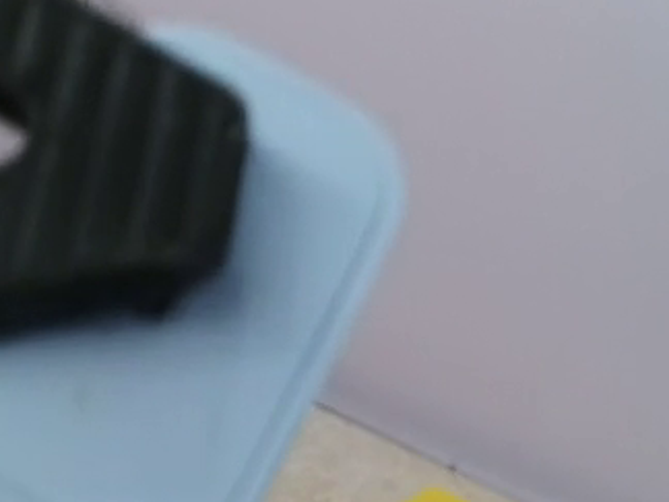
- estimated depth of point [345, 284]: 7.5 centimeters
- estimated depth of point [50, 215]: 6.5 centimeters
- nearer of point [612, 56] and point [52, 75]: point [52, 75]
